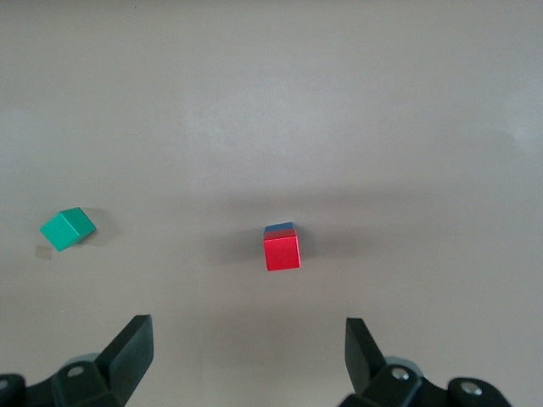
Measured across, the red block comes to 1.9 in.
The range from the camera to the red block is 18.8 in.
